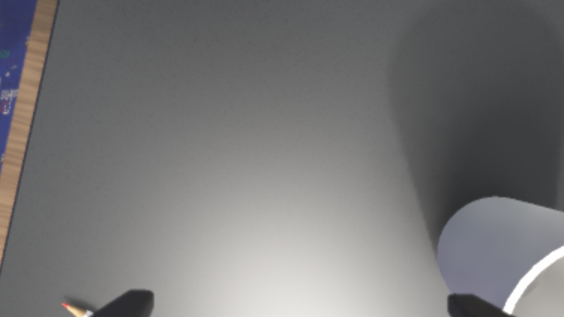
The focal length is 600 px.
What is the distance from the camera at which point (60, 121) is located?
318 mm

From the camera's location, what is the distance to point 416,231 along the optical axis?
34.1 centimetres

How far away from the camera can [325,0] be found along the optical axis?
316mm

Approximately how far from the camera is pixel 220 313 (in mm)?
342

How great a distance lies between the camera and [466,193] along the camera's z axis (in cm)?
33.9

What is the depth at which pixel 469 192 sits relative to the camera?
0.339 metres

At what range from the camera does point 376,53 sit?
0.322 m

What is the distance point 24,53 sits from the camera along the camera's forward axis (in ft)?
3.118
